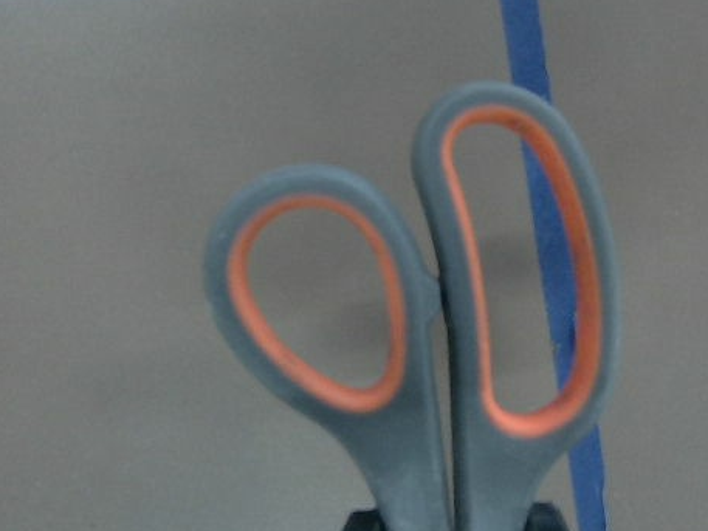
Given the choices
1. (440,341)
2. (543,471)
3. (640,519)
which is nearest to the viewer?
(543,471)

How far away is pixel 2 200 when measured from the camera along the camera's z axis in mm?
185

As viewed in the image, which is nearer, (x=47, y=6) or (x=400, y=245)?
(x=400, y=245)

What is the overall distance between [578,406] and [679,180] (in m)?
0.070

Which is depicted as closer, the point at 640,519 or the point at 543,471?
the point at 543,471

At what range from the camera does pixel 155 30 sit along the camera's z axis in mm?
184

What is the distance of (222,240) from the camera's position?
7.34 inches

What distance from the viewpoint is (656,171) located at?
0.629 feet

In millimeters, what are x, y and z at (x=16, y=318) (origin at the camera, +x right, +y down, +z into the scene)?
(-86, 13, 187)

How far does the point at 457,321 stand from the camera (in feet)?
0.472

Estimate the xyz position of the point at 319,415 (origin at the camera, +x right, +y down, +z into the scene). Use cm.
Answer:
(-0.7, 2.9, 13.9)

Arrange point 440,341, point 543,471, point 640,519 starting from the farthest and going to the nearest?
point 640,519, point 440,341, point 543,471

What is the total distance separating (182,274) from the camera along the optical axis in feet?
0.617

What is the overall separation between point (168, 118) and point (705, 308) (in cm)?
15.3

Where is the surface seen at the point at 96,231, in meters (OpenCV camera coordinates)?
(-0.065, -0.009, 0.186)

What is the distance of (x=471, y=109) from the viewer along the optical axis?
19.0 cm

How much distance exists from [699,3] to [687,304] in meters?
0.081

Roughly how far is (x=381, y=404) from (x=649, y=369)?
97 mm

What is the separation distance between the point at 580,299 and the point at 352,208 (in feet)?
0.203

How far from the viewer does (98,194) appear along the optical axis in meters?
0.186

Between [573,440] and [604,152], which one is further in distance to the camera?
[604,152]

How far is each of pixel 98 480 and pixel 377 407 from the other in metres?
0.094

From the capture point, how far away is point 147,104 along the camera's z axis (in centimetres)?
18.5
